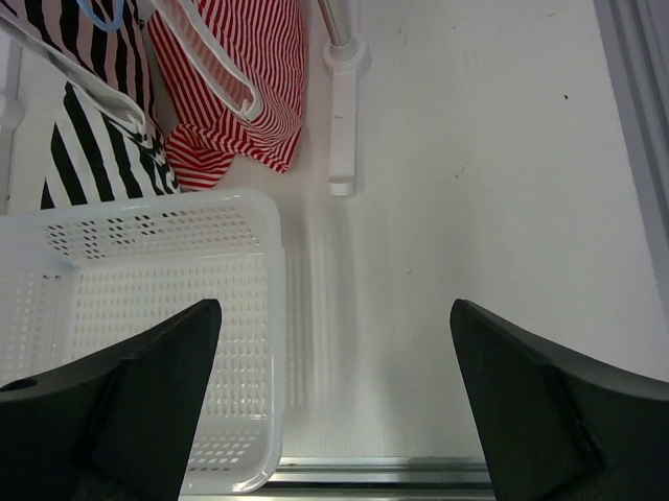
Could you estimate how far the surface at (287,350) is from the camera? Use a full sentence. The camera sees the surface at (287,350) at a depth of 449 mm.
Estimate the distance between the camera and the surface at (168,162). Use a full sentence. From the look of it, the surface at (168,162) is 494 mm from the camera.
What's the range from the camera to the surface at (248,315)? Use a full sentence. Along the camera's viewing axis, the surface at (248,315) is 466 mm out.
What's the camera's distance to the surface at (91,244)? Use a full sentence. The distance from the camera to the surface at (91,244) is 471 mm.
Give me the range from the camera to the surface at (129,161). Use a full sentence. From where the picture was taken, the surface at (129,161) is about 536 mm away.
